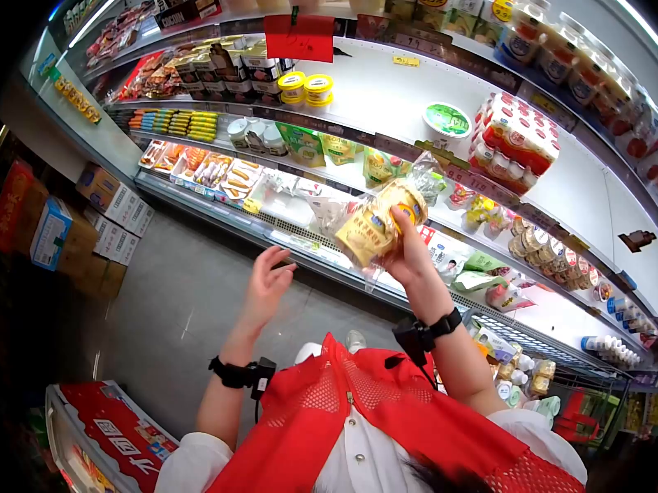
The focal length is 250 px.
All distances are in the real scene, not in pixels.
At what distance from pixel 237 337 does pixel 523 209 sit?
68.9 cm

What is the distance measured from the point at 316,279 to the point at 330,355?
93.2 centimetres

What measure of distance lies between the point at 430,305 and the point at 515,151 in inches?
15.67

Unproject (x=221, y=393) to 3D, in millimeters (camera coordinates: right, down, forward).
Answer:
(-161, 208, 297)

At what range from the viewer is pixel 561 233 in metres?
0.468

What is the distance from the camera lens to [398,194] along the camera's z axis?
35.6cm

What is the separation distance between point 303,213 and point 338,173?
14.58 inches

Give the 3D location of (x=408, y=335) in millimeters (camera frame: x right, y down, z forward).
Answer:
(102, 116, 304)

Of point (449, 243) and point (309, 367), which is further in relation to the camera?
point (449, 243)

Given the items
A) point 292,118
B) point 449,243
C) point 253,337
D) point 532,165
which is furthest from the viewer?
point 449,243

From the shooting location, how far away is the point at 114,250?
144.0cm

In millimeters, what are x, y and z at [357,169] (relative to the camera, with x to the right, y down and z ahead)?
(99, -280, 891)

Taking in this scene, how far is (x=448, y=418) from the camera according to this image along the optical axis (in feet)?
0.724

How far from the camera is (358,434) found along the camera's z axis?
0.221 meters

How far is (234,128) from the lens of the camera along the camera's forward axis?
881 mm

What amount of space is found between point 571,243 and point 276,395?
0.824m

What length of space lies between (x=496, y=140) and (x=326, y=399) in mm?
579

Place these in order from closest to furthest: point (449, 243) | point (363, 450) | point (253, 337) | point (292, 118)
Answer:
point (363, 450) → point (253, 337) → point (292, 118) → point (449, 243)

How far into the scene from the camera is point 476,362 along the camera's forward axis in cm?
28.0

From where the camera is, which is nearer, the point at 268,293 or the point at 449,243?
the point at 268,293

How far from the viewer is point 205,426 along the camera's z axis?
0.913ft

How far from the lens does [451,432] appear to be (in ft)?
0.605
